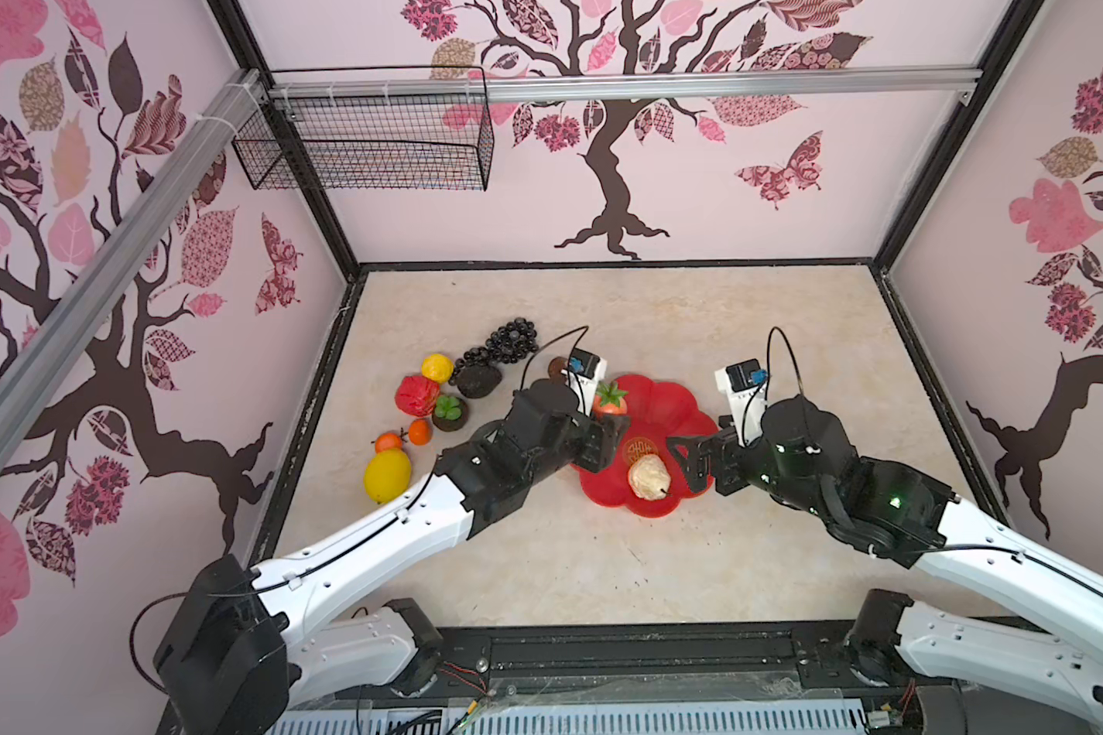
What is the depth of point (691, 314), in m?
1.15
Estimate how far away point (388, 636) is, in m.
0.61
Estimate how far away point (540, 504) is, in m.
0.90
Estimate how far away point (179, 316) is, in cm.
76.9
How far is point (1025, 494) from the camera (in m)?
0.89
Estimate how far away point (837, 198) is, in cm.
118.2
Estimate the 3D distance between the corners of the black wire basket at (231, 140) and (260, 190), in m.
0.08
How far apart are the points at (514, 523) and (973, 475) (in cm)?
79.2
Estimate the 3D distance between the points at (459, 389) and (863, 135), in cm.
89.7
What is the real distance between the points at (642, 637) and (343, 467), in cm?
54.9
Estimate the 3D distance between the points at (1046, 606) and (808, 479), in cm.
19.5
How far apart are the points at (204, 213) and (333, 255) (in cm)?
38.5
